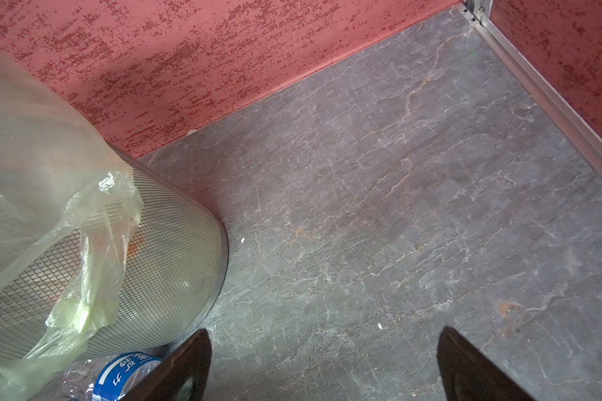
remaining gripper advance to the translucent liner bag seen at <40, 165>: 92mm
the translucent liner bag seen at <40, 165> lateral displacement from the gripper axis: 183mm to the left
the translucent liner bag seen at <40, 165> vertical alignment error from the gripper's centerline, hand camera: 39mm up
